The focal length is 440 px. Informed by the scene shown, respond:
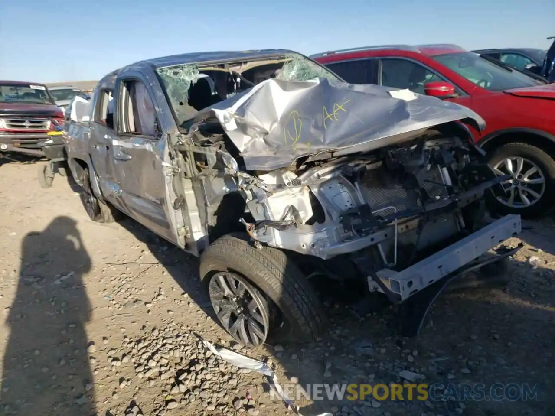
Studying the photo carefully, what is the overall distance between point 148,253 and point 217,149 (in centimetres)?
236

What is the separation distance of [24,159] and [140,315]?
8810mm

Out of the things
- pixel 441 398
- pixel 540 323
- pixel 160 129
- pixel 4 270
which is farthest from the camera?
pixel 4 270

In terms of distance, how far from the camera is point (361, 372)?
2750 millimetres

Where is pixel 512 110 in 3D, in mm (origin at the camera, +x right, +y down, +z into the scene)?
(2407, -998, 4477)

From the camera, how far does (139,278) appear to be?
4.39 metres

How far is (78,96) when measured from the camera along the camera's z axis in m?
6.38

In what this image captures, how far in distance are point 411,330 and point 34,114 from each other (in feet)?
33.2

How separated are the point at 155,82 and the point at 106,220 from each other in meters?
2.80

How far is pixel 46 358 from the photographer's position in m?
3.17

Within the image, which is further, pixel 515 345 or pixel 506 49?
pixel 506 49

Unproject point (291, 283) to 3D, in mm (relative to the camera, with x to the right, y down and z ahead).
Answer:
(87, 468, 2699)

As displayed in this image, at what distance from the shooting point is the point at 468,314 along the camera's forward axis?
319cm

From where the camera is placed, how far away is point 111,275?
4.52m

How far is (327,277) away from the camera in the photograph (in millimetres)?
3229

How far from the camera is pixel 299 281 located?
2719 mm

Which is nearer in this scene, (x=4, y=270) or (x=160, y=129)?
(x=160, y=129)

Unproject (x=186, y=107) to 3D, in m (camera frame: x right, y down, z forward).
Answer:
(-0.78, -0.86, 3.74)

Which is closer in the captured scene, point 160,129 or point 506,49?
point 160,129

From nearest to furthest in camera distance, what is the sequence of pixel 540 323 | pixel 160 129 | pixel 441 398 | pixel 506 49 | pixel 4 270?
pixel 441 398 → pixel 540 323 → pixel 160 129 → pixel 4 270 → pixel 506 49

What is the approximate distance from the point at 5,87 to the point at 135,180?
868 cm

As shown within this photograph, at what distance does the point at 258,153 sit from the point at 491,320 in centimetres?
202

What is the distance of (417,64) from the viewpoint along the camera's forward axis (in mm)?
5160
